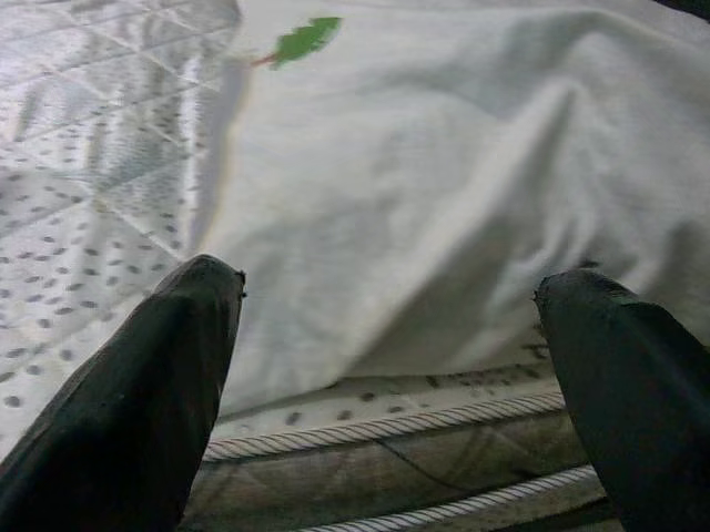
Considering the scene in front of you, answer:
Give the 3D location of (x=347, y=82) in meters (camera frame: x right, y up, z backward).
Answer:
(-0.005, 0.092, -0.231)

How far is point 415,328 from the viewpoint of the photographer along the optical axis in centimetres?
22.5

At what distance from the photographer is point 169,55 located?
0.53 m

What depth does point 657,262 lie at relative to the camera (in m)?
0.21

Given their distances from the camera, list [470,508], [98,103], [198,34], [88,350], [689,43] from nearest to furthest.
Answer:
[689,43]
[88,350]
[470,508]
[98,103]
[198,34]

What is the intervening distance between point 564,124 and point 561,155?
1.4cm

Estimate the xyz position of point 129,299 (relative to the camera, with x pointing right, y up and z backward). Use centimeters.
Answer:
(-14.0, -2.3, -27.9)

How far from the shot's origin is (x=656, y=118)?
199mm

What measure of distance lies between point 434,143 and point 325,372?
12.6cm

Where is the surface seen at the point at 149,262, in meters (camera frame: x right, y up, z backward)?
(-0.139, 0.000, -0.303)

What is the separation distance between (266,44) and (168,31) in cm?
37.9

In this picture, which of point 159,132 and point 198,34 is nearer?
point 159,132

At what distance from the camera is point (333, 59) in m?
0.24

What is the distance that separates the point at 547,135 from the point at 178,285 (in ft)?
0.59

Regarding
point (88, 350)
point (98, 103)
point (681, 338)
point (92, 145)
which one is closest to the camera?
point (681, 338)

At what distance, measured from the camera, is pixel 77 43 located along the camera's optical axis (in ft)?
1.73

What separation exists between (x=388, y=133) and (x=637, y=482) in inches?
6.99

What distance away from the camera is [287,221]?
22.6 centimetres

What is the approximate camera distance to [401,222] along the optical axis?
0.21 meters

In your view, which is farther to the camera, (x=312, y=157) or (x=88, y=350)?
(x=88, y=350)

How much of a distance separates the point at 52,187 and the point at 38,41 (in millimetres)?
294

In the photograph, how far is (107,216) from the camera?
32.8cm

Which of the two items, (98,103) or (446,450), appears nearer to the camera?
(446,450)
